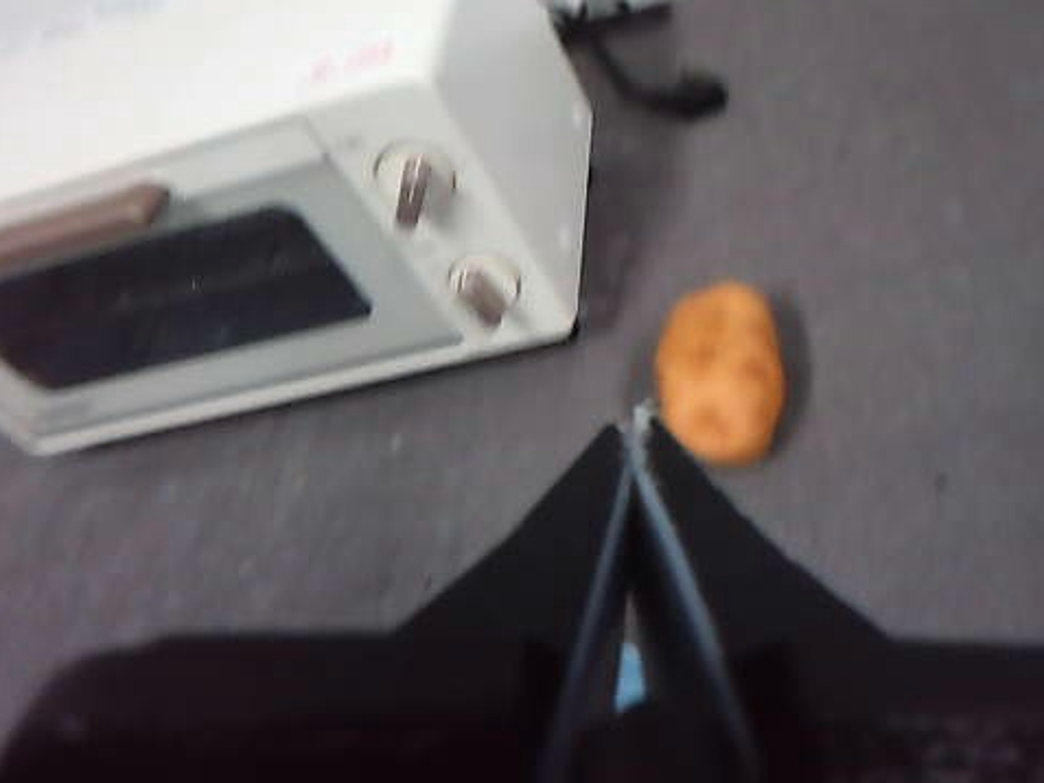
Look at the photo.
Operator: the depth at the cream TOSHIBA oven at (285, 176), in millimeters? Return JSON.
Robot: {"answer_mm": 458}
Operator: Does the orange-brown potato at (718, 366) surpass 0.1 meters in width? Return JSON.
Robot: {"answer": false}
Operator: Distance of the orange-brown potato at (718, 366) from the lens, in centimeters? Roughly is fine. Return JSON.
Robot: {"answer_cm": 45}
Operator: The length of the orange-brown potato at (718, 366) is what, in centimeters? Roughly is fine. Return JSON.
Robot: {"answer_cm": 9}
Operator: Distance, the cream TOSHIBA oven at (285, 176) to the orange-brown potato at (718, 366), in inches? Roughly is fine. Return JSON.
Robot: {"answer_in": 9}
